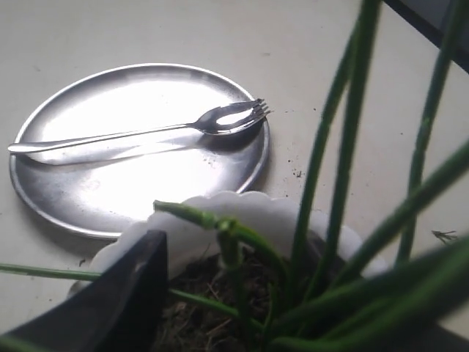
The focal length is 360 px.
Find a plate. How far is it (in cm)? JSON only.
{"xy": [65, 198], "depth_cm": 27.3}
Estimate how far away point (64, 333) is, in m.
0.06
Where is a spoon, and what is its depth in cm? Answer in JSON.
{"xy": [147, 132], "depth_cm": 32.7}
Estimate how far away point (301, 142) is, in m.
0.34
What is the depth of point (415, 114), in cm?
36.3
